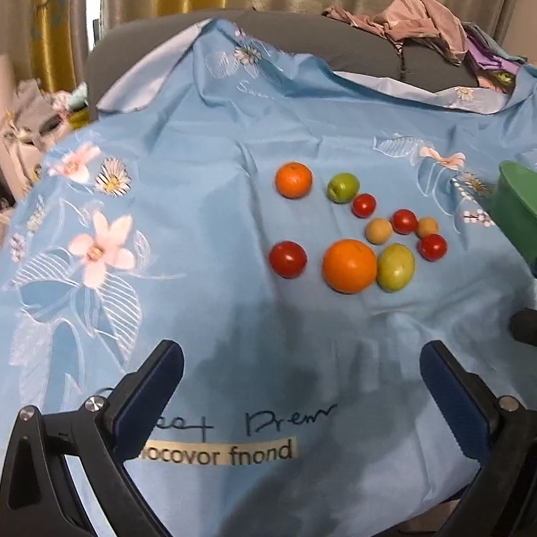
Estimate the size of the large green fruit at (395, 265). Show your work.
Actual size ≈ 4.2 cm
Endpoints: (394, 291), (397, 243)
Apparent size = √((397 − 394)² + (291 − 243)²) = 48 px
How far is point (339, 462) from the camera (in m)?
0.140
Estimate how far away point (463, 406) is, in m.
0.071
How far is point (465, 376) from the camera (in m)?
0.079
